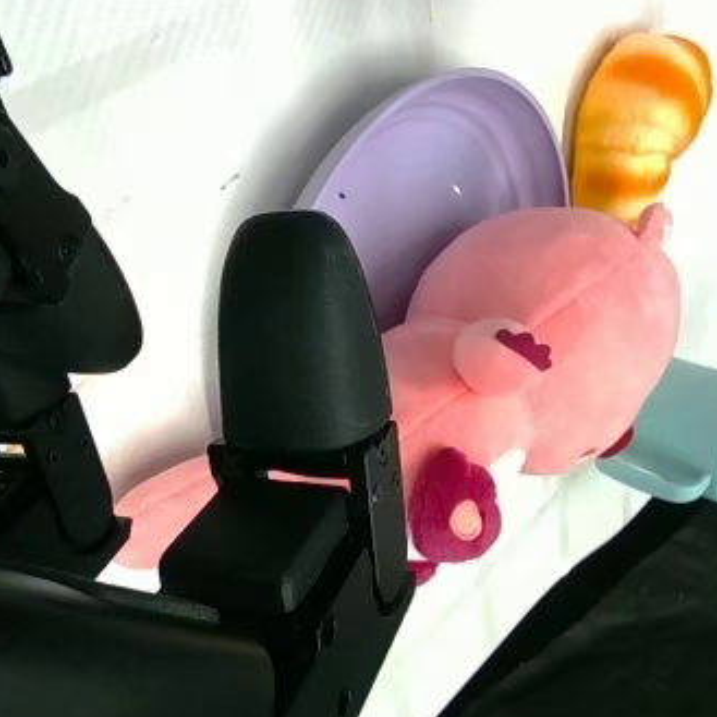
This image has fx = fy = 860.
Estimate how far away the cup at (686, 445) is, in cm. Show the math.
Real size ≈ 8.3 cm
Edges: (665, 500), (716, 371)
Size in the image = √((716 - 665)² + (500 - 371)²) = 139 px
Depth = focal length · real size / size in the image = 860 · 8.3 / 139 = 51.4 cm
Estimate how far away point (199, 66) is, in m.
0.27
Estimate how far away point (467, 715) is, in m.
0.87
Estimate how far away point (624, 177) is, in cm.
41.6
